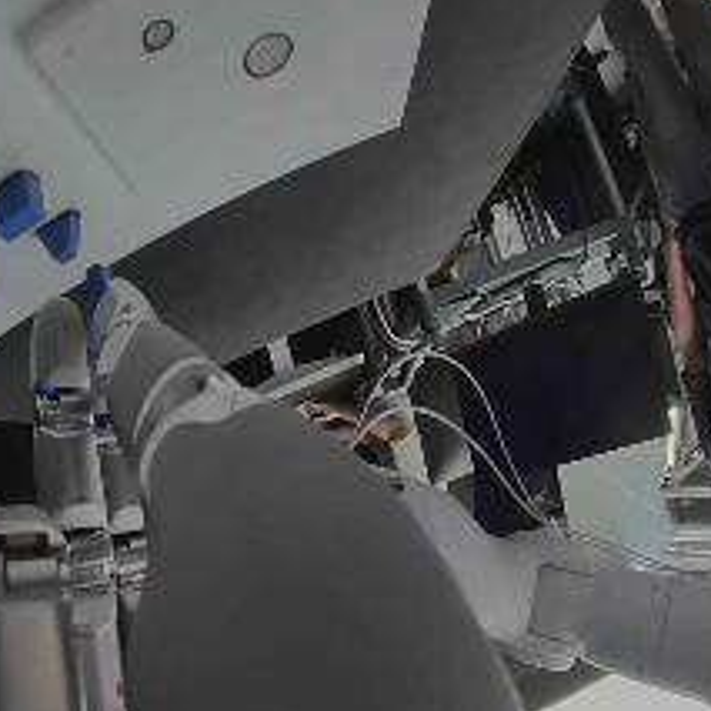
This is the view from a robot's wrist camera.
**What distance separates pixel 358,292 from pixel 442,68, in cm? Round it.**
38 centimetres

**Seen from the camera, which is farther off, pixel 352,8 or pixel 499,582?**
pixel 499,582

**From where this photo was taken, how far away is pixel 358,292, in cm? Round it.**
64 centimetres

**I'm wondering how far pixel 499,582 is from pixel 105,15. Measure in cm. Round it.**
45 centimetres

